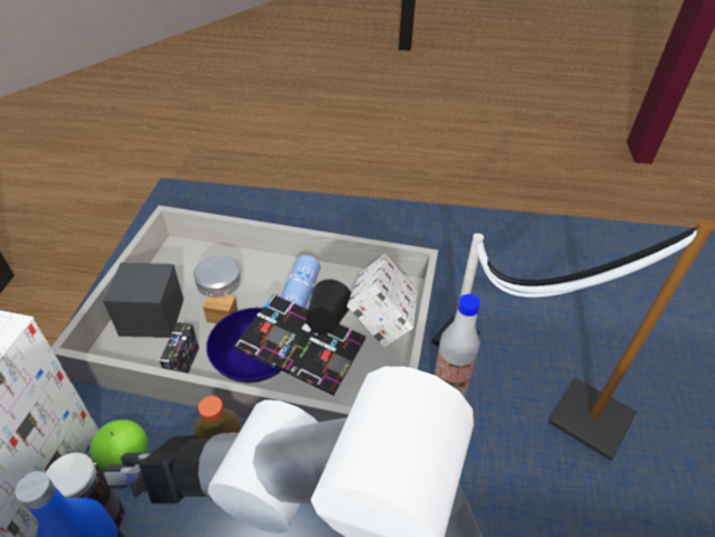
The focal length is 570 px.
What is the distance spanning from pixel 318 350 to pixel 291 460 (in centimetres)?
46.2

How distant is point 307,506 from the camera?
835 mm

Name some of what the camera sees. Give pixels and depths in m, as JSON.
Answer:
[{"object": "can", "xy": [302, 280], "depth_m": 1.089}, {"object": "box", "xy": [144, 300], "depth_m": 0.980}]

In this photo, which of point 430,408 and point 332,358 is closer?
point 430,408

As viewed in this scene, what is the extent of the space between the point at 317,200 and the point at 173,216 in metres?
0.34

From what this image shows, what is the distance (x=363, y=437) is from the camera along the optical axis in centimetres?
39.9

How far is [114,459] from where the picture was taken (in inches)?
32.15

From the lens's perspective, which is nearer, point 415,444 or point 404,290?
point 415,444

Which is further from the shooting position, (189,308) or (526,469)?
(189,308)

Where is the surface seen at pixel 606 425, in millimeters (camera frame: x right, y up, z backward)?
(406, -257, -924)

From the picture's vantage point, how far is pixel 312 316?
0.97m

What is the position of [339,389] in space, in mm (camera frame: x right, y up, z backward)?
(-32, -209, -976)

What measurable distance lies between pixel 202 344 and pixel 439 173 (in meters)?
1.86

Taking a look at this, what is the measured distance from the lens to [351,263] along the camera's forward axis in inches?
46.74

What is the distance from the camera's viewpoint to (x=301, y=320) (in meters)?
1.00

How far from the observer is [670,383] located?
1003 millimetres

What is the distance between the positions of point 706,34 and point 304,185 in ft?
5.89

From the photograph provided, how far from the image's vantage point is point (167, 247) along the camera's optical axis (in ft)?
4.01
